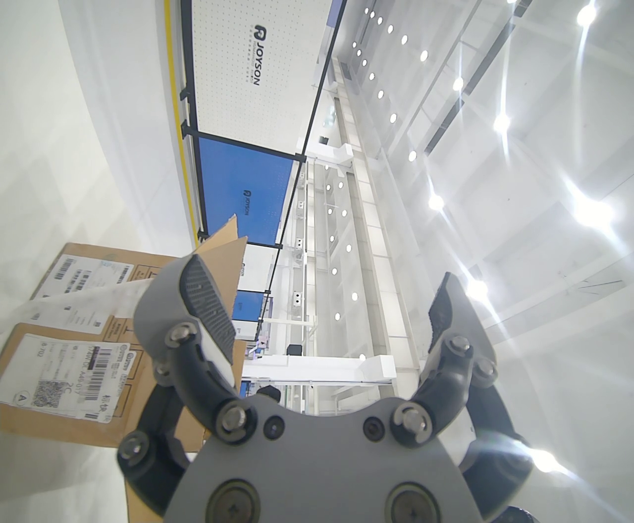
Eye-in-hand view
Give the depth of point (273, 14) relative to the camera.
=> about 1.57 meters
Is point (222, 219) or point (538, 326) the nearer one?
=> point (222, 219)
Compare the depth of point (345, 33) and point (91, 444). Which is farther?
=> point (345, 33)
Who's farther from the camera here, point (520, 201) or point (292, 47)?
=> point (520, 201)
